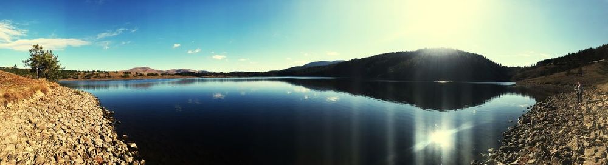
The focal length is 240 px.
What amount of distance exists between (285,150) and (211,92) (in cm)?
6326

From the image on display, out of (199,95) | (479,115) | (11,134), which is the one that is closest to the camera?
(11,134)

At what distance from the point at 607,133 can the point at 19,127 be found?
3893 cm

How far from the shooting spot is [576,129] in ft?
65.5

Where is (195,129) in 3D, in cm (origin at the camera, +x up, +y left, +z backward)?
(-559, 1288, -2884)

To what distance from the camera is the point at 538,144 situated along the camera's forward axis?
64.5ft

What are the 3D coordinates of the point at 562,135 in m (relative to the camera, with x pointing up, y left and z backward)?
(-4.43, -21.50, -20.25)

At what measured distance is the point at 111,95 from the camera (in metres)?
69.4

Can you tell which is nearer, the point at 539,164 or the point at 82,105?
the point at 539,164

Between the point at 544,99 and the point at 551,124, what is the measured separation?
155 ft

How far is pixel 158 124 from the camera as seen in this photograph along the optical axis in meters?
31.6

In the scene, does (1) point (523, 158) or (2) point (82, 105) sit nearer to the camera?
(1) point (523, 158)

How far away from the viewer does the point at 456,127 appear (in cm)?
3083

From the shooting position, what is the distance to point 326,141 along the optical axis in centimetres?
2416

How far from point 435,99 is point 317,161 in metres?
55.0

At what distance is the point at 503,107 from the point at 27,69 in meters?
125

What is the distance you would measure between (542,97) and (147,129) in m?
88.3

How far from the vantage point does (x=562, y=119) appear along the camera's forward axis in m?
26.4

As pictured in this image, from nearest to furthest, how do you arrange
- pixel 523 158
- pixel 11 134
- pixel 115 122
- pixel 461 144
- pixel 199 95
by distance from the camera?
pixel 11 134 → pixel 523 158 → pixel 461 144 → pixel 115 122 → pixel 199 95

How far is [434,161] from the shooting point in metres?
19.1

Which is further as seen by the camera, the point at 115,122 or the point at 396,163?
the point at 115,122

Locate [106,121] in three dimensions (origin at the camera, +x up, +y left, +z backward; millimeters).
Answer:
(-4832, 24694, -30422)

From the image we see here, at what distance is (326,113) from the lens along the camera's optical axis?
1585 inches
